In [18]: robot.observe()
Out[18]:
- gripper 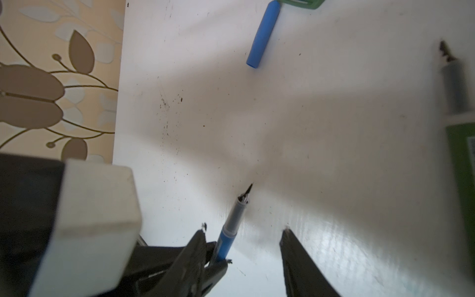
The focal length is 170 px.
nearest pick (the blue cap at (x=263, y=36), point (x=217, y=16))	blue cap at (x=263, y=36)
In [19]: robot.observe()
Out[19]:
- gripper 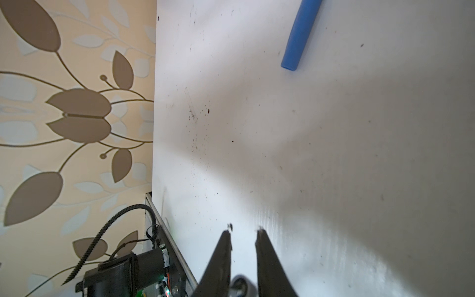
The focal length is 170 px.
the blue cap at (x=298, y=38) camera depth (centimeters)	12.7
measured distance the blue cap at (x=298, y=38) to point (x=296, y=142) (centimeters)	7.5
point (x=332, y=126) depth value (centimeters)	11.6
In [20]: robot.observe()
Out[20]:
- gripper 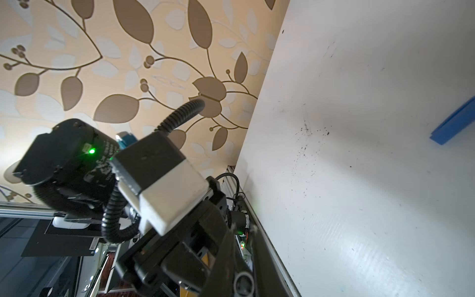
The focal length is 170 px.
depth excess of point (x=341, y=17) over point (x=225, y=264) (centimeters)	30.4
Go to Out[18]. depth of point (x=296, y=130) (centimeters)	15.0
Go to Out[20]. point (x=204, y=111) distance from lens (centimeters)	69.5
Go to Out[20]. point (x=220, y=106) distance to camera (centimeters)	71.0
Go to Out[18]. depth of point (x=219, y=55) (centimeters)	22.2
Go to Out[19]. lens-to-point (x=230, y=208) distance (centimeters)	21.2
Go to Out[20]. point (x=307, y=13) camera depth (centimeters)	48.9
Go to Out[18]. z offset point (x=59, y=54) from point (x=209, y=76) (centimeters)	23.7
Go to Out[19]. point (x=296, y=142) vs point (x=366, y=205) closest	point (x=366, y=205)
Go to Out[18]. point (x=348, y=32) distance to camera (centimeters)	12.7
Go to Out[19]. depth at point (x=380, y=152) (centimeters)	9.6
